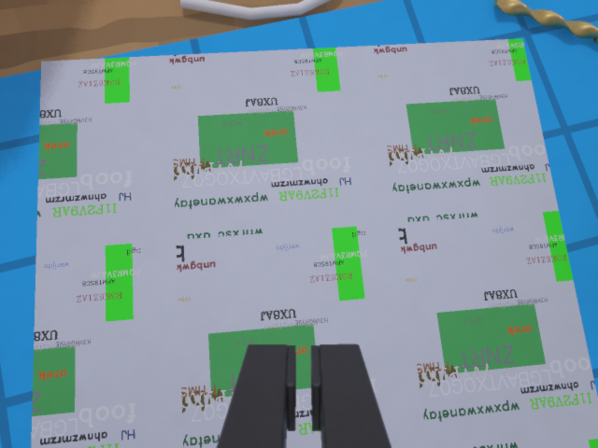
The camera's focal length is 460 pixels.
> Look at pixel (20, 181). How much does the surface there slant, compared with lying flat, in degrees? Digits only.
0
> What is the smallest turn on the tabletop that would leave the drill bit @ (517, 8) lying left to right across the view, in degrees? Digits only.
18
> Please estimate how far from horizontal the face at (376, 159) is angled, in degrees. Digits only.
0
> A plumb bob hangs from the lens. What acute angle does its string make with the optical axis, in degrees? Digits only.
12
